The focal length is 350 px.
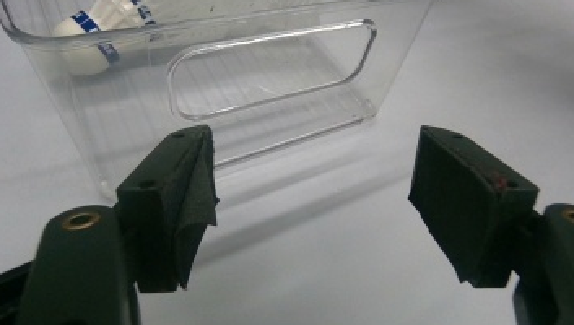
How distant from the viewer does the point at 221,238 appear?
151 mm

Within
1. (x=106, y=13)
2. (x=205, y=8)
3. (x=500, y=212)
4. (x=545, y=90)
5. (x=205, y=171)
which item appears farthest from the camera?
(x=545, y=90)

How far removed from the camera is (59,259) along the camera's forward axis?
0.063 meters

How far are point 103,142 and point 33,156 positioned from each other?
58mm

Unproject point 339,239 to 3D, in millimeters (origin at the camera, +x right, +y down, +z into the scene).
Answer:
(24, 35, 159)

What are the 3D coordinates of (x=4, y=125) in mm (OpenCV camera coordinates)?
(-131, -17, 167)

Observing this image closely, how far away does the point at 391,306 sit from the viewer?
0.145 meters

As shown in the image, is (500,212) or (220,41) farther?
(220,41)

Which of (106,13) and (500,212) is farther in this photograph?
(106,13)

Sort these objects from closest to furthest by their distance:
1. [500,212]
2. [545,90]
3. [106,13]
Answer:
[500,212]
[106,13]
[545,90]

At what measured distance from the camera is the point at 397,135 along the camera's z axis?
20.6cm

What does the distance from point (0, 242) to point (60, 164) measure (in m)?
0.039

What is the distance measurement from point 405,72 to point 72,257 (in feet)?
0.763

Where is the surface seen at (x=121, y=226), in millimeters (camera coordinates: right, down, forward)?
(-35, 14, 75)

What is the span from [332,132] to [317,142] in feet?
0.039

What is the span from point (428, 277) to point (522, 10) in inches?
12.64

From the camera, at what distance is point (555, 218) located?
0.069 m

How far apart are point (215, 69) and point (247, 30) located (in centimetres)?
10.0

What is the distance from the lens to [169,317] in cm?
12.9

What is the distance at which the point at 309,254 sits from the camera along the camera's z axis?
15.3 cm

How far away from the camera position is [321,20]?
130 mm

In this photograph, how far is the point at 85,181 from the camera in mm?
156

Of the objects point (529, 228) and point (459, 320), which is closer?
point (529, 228)
